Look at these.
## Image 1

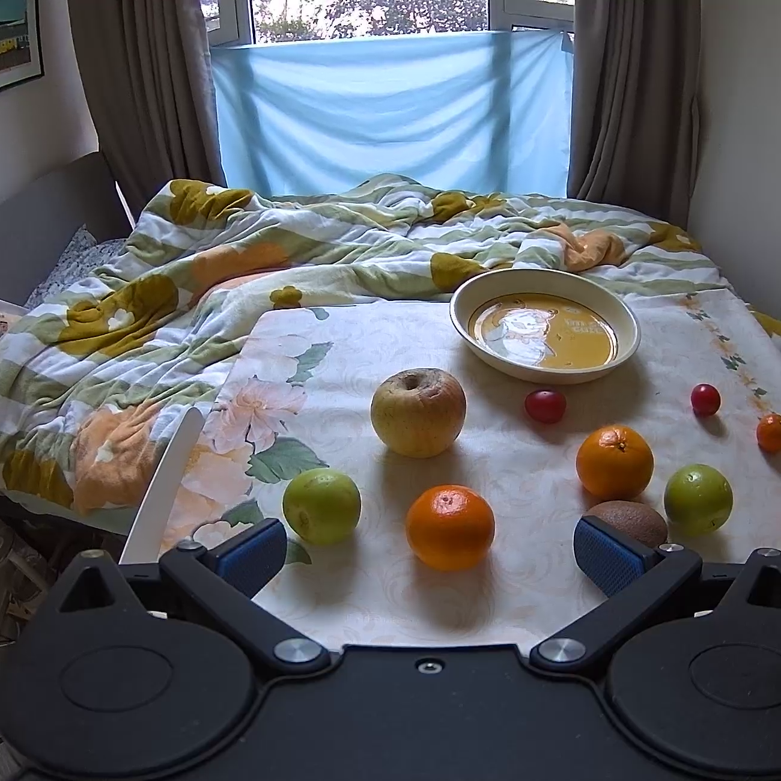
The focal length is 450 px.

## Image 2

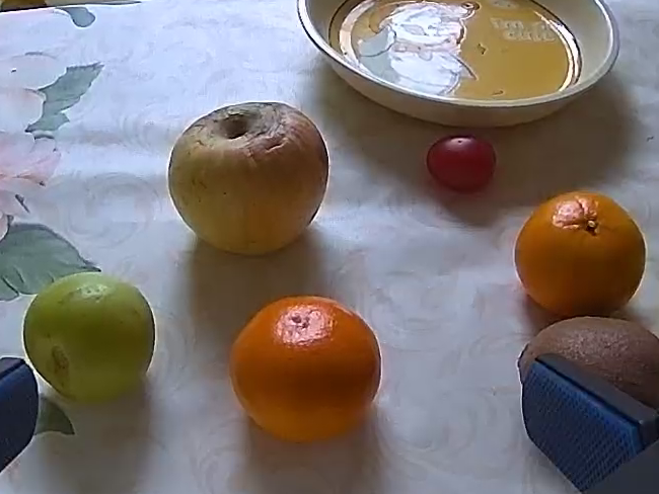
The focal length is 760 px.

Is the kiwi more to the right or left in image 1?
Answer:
right
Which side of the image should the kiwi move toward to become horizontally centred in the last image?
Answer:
left
